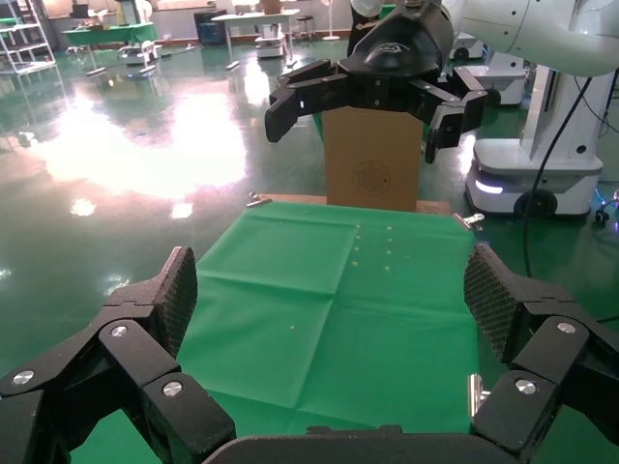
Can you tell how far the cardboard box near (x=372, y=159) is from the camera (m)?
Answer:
~1.606 metres
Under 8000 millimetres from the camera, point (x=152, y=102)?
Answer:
Yep
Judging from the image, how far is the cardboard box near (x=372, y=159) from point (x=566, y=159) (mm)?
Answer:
~973 millimetres
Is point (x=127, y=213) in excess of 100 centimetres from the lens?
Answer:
Yep
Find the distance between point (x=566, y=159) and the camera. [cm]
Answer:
~191.3 centimetres
